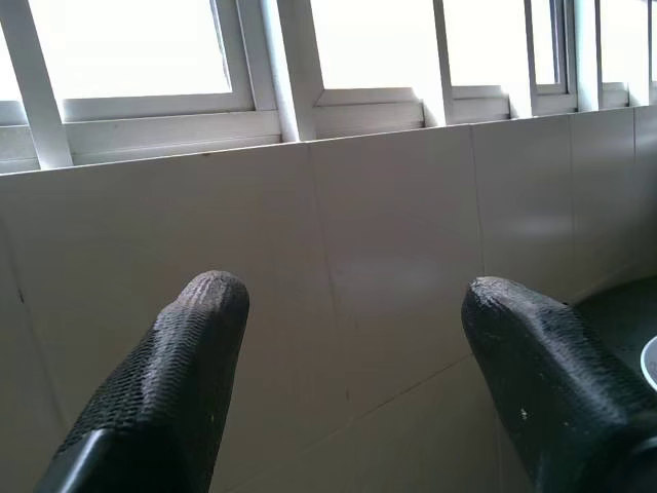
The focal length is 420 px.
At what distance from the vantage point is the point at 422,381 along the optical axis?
42.0 cm

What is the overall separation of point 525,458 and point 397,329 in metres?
0.321

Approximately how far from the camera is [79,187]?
24.0 cm

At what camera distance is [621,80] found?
2.617ft

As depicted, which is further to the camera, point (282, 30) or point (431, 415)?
point (431, 415)

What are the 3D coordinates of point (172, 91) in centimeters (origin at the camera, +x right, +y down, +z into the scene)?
(-13.5, -13.3, 36.0)

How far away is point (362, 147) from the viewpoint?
13.78 inches

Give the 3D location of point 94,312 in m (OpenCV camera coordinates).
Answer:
(-0.140, 0.039, 0.248)

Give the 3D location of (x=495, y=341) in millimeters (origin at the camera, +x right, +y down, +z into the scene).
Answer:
(34, 20, 86)

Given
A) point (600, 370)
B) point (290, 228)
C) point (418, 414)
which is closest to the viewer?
point (600, 370)

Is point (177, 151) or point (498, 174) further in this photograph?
point (498, 174)

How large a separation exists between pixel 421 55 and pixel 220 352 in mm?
489

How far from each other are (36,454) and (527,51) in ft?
2.189

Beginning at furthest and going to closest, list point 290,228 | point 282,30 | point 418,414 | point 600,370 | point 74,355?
1. point 418,414
2. point 282,30
3. point 290,228
4. point 74,355
5. point 600,370

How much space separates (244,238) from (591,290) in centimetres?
53.7

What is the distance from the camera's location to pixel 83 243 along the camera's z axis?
0.243 meters

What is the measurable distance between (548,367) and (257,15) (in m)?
0.400

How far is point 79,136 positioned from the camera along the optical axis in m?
0.311

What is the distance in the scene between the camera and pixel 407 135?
0.377 meters

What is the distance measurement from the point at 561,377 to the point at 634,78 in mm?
978

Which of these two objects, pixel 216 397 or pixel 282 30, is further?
pixel 282 30

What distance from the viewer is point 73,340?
0.243 metres

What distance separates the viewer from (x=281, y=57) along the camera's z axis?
370 millimetres
